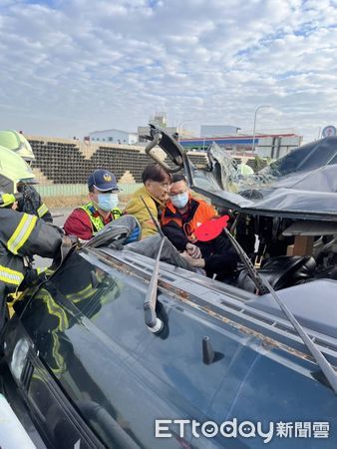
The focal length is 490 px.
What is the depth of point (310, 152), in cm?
366.2
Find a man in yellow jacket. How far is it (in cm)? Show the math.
Position in the image: (151, 198)
Edge pixels: (141, 237), (159, 165)
Span in the image = sqrt((159 - 141)^2 + (237 - 165)^2) = 74 px
Physical span ≈ 56.1 cm
Depth = focal length * physical span / span in the image = 490 * 56.1 / 74 = 371.5 cm
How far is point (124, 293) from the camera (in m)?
2.409
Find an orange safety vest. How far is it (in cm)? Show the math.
Position in the image: (193, 215)
Edge pixels: (161, 218), (215, 212)
Span in the image = sqrt((215 - 161)^2 + (218 - 212)^2) = 54 px
Physical span ≈ 40.7 cm
Depth = focal length * physical span / span in the image = 490 * 40.7 / 54 = 369.3 cm
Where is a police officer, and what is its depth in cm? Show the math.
Position in the image: (95, 207)
Edge pixels: (78, 236), (113, 174)
Span in the image = sqrt((113 - 78)^2 + (236 - 174)^2) = 71 px
Physical span ≈ 58.9 cm
Depth = focal length * physical span / span in the image = 490 * 58.9 / 71 = 406.5 cm
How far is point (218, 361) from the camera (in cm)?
196.1
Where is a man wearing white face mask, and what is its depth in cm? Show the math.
Position in the image: (186, 226)
Edge pixels: (172, 177), (224, 277)
Span in the image = sqrt((224 - 172)^2 + (277 - 177)^2) = 113 px
Physical span ≈ 79.6 cm
Depth = focal length * physical span / span in the image = 490 * 79.6 / 113 = 345.2 cm
